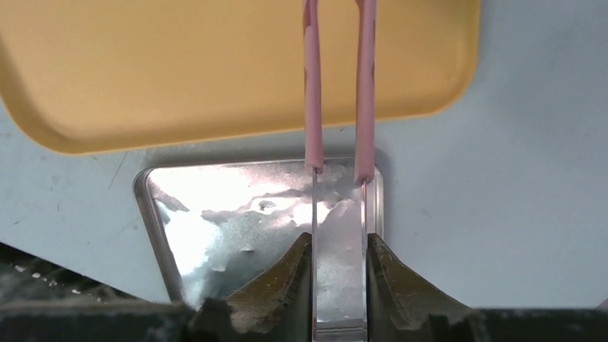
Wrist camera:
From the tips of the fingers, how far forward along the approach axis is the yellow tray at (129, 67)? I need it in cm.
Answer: Roughly 13.6cm ahead of the tips.
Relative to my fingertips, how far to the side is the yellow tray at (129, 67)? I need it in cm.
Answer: 13.8cm to the left, more or less.
